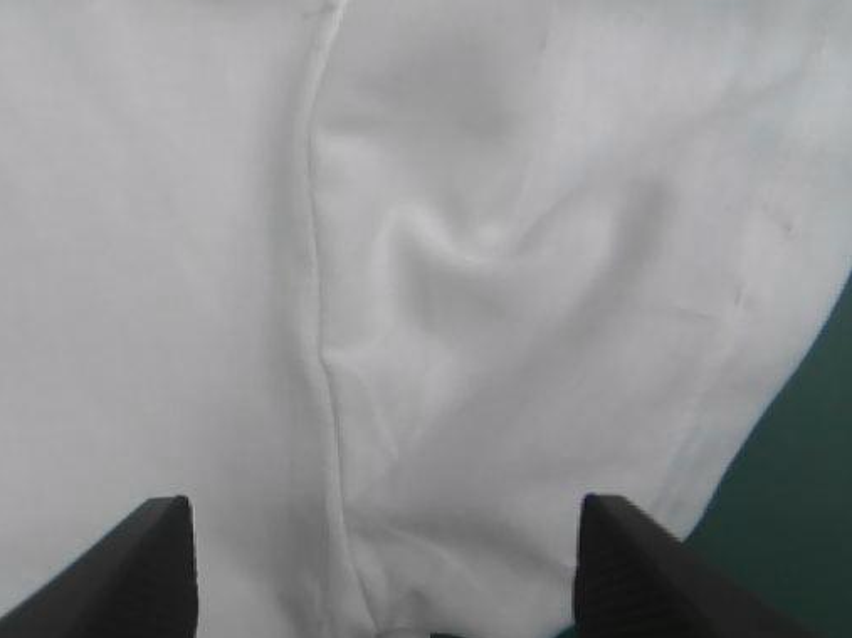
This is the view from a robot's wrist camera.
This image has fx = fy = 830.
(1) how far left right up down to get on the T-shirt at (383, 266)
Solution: Right: 0.002 meters; up: 0.024 meters.
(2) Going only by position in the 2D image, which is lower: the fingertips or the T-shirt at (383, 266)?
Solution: The fingertips.
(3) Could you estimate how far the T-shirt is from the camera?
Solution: 0.182 meters.
